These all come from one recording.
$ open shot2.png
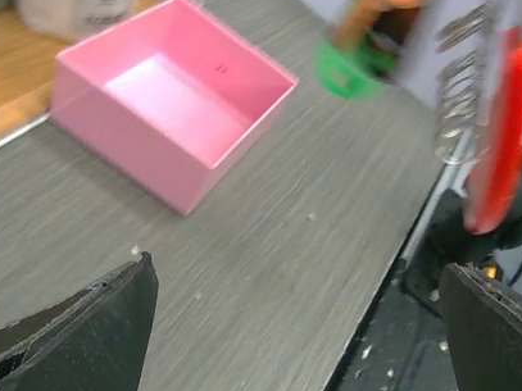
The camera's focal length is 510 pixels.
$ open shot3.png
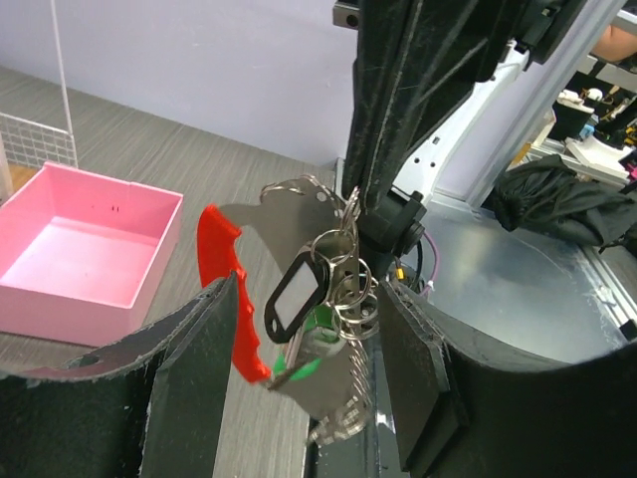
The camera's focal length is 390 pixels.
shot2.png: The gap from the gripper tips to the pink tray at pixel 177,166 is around 281mm.
